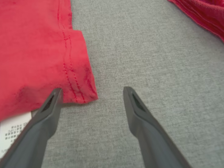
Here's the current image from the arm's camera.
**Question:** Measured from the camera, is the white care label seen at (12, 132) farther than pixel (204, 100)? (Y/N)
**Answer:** N.

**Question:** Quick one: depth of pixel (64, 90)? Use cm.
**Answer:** Around 10.6 cm.

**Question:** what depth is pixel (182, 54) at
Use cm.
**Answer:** Estimated at 15.6 cm.

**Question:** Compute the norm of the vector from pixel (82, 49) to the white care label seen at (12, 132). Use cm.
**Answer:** roughly 8.4 cm

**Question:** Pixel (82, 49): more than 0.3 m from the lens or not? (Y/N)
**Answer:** N.

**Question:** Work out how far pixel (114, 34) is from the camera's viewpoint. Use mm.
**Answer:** Looks like 165 mm.

